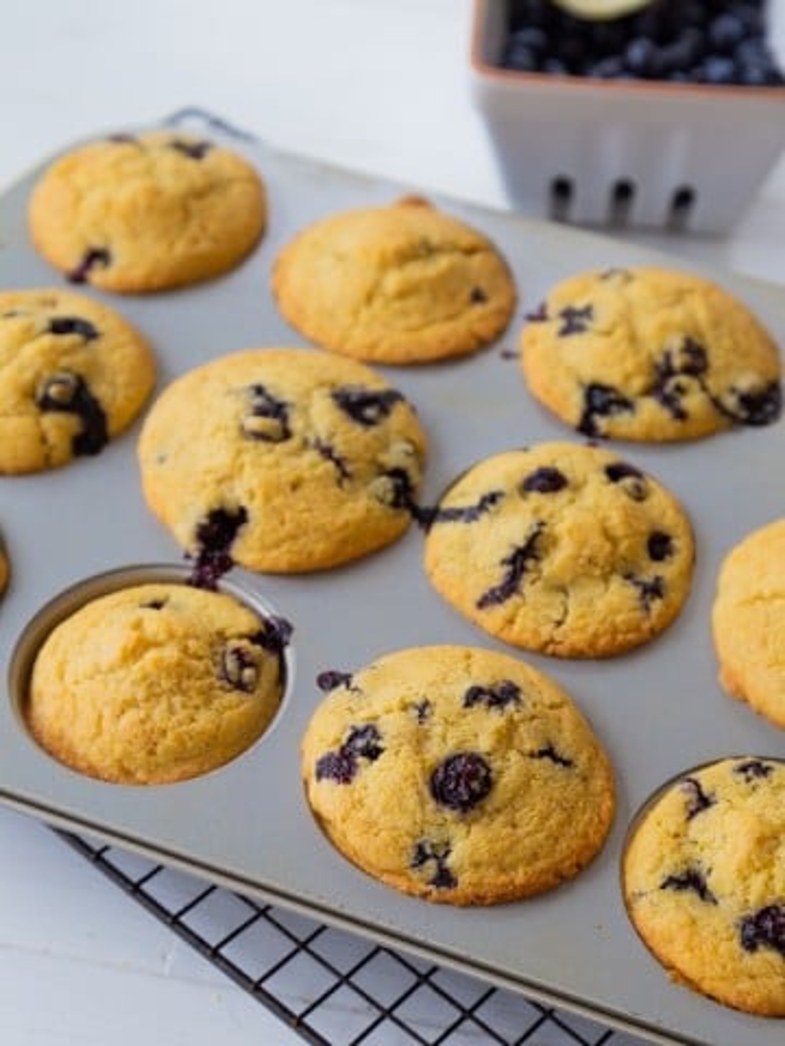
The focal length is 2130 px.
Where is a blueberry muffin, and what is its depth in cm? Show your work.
Location: (456, 774)
Endpoints: (306, 731), (609, 822)
Apparent size = √((609 − 306)² + (822 − 731)²) = 316 px
Physical size ≈ 7.6 cm
Distance = focal length × physical size ÷ apparent size = 2130 × 7.6 ÷ 316 = 51.2 cm
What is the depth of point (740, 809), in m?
0.501
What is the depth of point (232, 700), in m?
0.529
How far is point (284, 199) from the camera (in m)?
0.664
